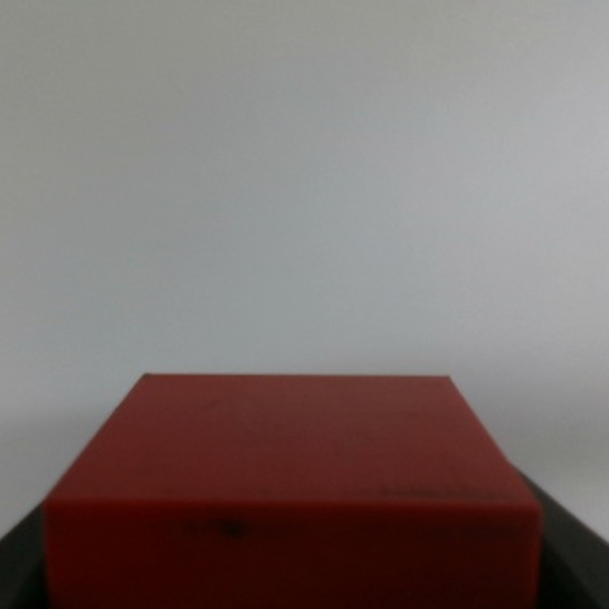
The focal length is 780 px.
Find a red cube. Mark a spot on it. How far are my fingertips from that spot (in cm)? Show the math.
Where the fingertips would meet: pixel (308, 515), depth ≈ 11.9 cm
Red cube: pixel (267, 496), depth ≈ 8.7 cm
Forward = object depth − fingertip depth = 8.7 − 11.9 = -3.2 cm
Right of the fingertips ≈ -0.6 cm
Down from the fingertips ≈ -1.1 cm
Total distance = √(forward² + right² + down²) = √((-3.2)² + (-0.6)² + (-1.1)²) = 3.4 cm
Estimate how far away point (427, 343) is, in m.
0.223
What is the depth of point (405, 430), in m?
0.112
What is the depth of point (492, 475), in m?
0.098
